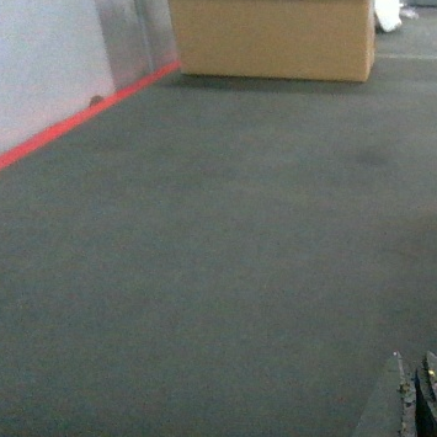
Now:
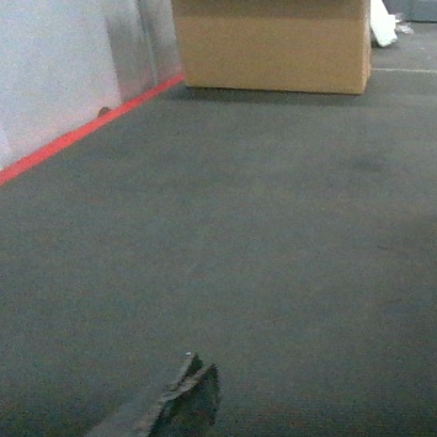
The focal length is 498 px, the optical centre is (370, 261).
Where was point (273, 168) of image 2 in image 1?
[272, 161]
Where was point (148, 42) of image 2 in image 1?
[142, 27]
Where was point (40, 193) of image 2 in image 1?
[23, 190]
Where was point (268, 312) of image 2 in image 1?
[265, 324]
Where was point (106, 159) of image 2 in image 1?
[96, 152]
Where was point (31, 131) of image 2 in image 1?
[17, 122]
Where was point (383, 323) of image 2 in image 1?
[390, 336]
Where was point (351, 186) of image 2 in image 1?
[354, 181]
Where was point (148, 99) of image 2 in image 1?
[142, 87]
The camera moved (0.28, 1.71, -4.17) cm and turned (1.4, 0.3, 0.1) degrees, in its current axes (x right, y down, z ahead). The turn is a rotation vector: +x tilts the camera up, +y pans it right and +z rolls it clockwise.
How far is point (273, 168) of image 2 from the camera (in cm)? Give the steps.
Same point in image 1: (272, 161)
Lens distortion: small
Without the rotation = (272, 161) rotated by (-1.4, -0.3, -0.1) degrees = (270, 174)
Disparity in y = 174 − 168 = 6 px, too small to triangulate
Depth ≈ 80.0 cm
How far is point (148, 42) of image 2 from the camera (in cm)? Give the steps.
Same point in image 1: (142, 27)
Lens distortion: small
Without the rotation = (142, 27) rotated by (-1.4, -0.3, -0.1) degrees = (141, 42)
Disparity in x = 141 − 148 = -7 px, too small to triangulate
Depth ≈ 125.8 cm
